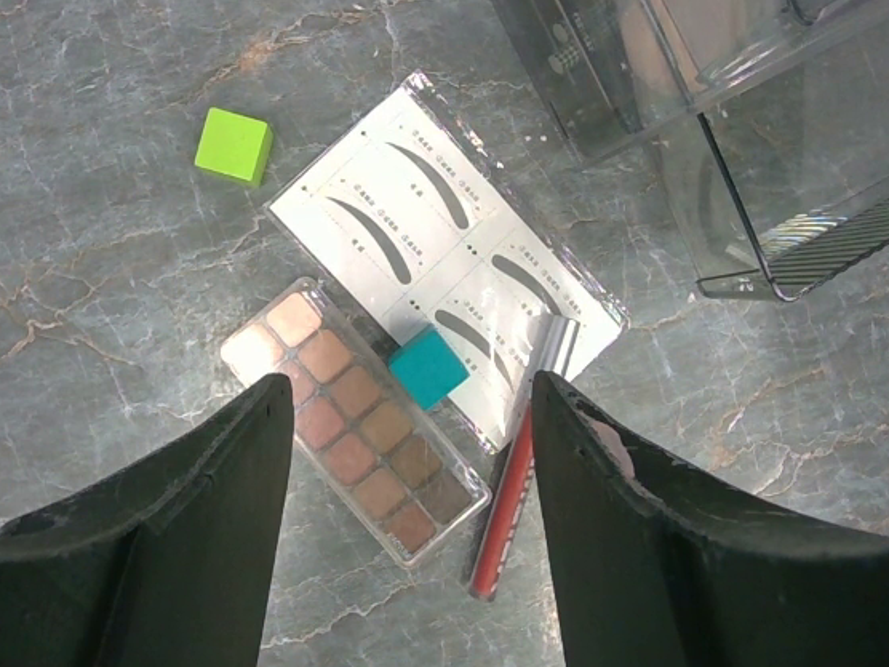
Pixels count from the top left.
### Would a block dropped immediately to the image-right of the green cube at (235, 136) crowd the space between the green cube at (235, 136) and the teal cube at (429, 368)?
yes

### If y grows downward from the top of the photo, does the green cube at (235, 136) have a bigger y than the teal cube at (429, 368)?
no

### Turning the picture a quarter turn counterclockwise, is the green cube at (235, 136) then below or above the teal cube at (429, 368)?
below

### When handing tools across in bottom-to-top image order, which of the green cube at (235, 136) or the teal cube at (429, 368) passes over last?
the green cube

